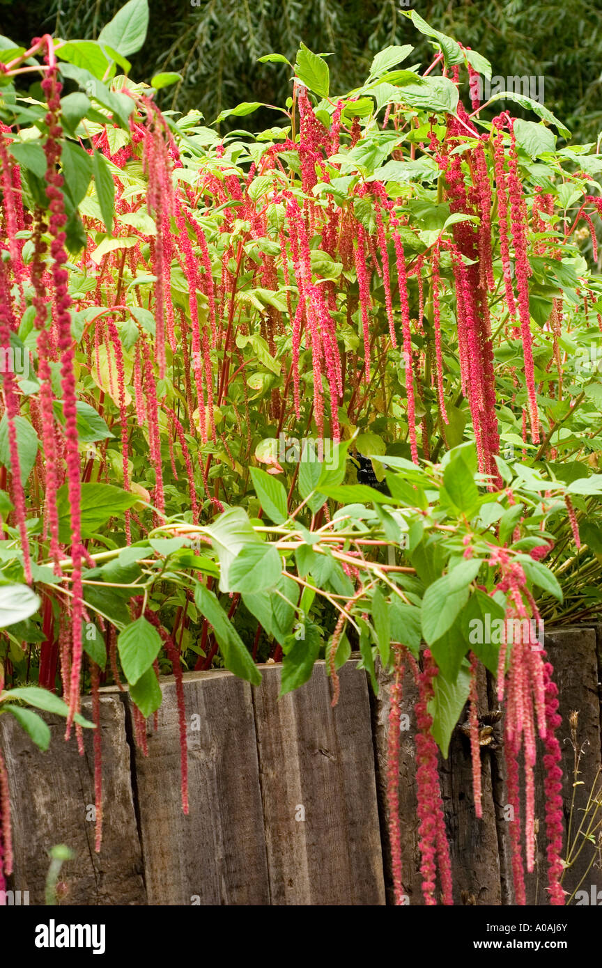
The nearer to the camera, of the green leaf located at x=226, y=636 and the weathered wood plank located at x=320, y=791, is the green leaf.
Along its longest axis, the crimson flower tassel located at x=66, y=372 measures sixty-six centimetres.
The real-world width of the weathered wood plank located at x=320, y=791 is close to sixteen centimetres.
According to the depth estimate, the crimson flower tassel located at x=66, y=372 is one hundred fifty-five centimetres from the camera.
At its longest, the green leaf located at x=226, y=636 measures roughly fourteen centimetres.
